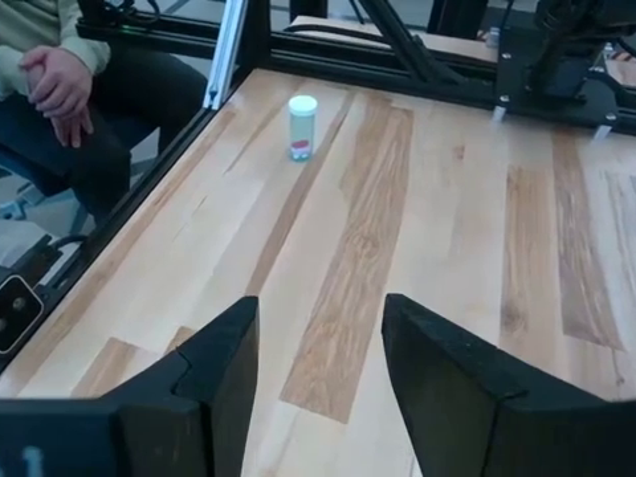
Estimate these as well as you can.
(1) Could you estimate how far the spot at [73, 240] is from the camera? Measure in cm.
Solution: ~33.9 centimeters
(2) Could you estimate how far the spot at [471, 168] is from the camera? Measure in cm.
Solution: ~44.9 centimeters
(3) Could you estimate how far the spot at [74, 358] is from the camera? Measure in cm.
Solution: ~28.8 centimeters
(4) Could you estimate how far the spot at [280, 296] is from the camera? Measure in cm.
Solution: ~33.5 centimeters
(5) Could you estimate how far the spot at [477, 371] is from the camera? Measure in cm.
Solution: ~6.8 centimeters
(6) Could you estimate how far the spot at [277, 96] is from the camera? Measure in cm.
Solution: ~52.7 centimeters
